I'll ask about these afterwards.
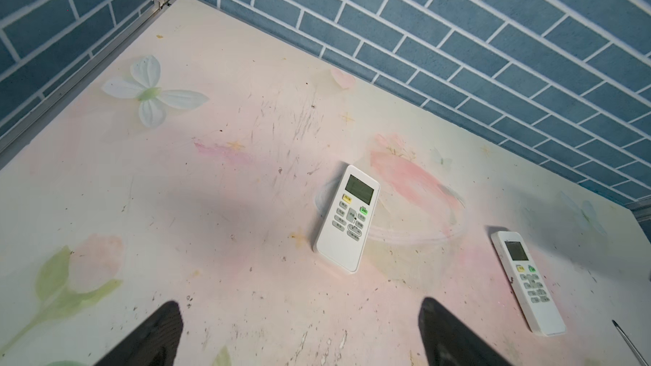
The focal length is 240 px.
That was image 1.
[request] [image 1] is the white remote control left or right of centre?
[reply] right
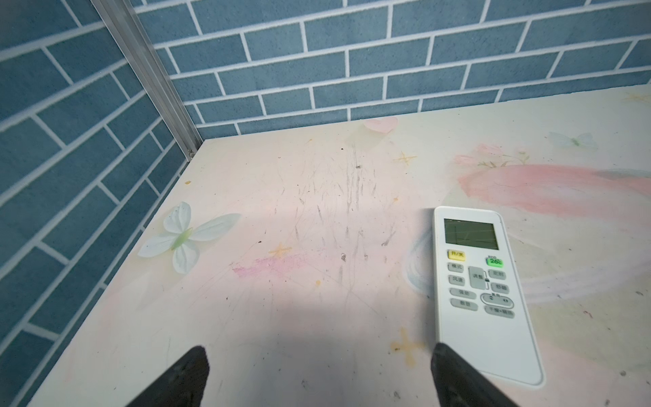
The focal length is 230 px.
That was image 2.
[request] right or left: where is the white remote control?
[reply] right
